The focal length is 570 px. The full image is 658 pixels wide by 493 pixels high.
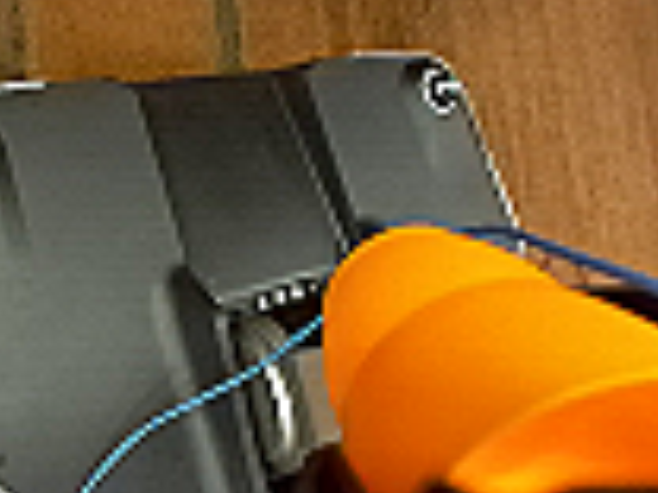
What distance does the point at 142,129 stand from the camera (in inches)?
19.67

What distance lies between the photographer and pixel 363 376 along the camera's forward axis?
6.18 inches

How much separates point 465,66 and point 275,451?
0.92m

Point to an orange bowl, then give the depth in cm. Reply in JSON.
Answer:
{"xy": [515, 382], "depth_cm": 12.4}

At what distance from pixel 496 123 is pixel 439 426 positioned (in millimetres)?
1138

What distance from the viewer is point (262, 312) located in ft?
1.67

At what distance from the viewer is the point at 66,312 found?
0.43 metres

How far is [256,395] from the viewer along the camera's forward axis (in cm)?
46.1

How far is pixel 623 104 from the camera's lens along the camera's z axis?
1.44m

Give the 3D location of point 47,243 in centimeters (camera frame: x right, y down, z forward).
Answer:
(-22.6, -0.2, 43.7)

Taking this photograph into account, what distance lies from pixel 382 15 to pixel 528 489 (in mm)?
1040

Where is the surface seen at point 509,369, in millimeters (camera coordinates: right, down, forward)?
(37, 26, 127)

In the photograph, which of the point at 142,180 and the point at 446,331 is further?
the point at 142,180

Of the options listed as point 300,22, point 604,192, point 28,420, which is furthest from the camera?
point 604,192

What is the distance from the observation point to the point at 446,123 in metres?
0.71

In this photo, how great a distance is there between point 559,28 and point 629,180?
38.3cm

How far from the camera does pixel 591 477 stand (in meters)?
0.13

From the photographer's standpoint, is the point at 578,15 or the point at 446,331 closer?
the point at 446,331
